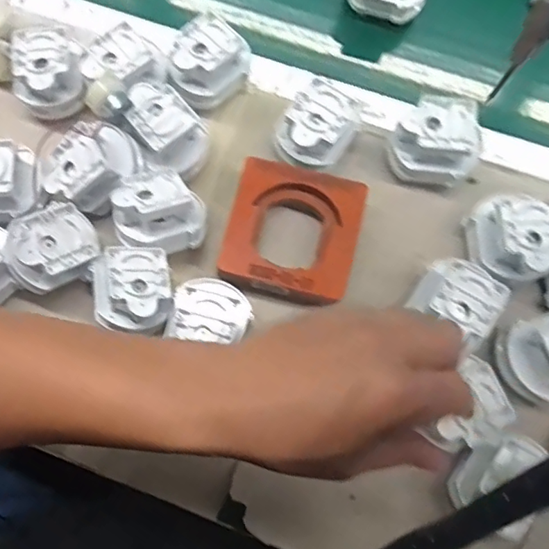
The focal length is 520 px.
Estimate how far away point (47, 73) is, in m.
0.410
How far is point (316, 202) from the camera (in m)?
0.396
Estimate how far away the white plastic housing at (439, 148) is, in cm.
41.8
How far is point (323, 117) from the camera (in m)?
0.399
